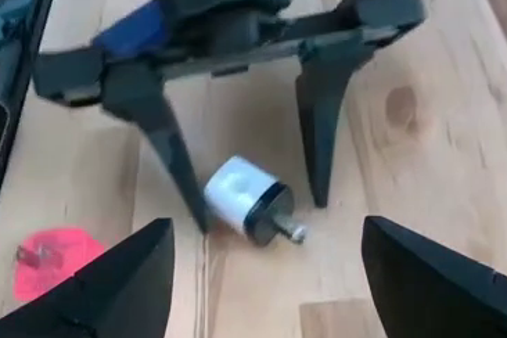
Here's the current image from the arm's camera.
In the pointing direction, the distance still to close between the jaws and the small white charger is 9.2 centimeters.
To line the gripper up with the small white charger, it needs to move 0.5 centimeters left.
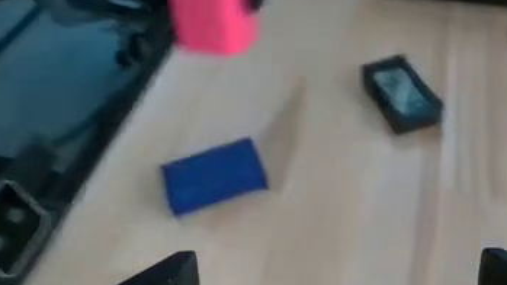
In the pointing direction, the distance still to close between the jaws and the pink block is 13.0 centimeters.
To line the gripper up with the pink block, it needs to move 5.1 centimeters left.
